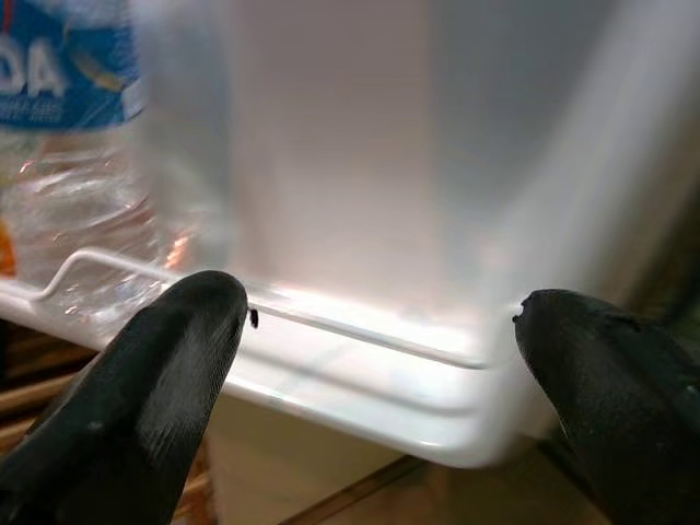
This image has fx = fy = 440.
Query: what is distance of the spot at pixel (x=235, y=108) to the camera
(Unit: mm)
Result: 200 mm.
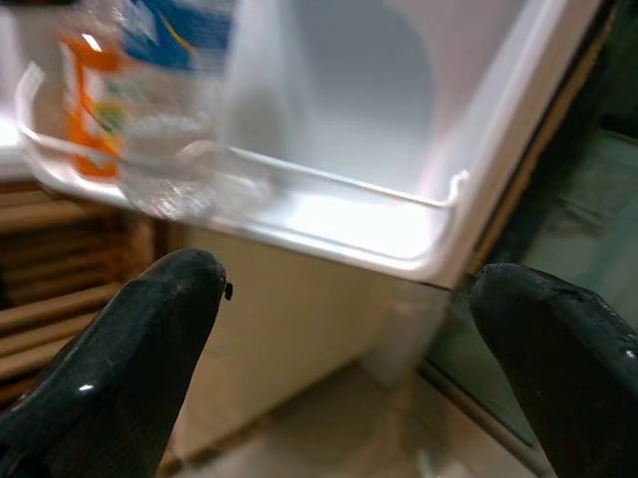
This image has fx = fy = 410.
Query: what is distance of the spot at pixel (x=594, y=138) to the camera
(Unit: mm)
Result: 863 mm.
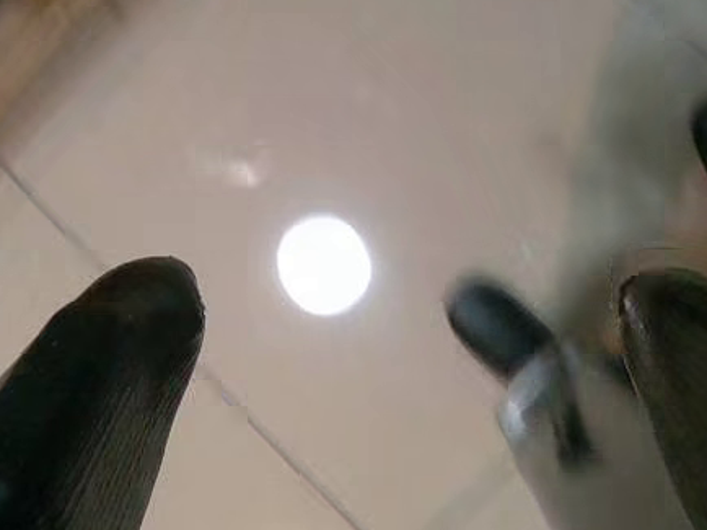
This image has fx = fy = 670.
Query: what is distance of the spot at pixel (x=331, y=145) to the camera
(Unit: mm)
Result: 653 mm.
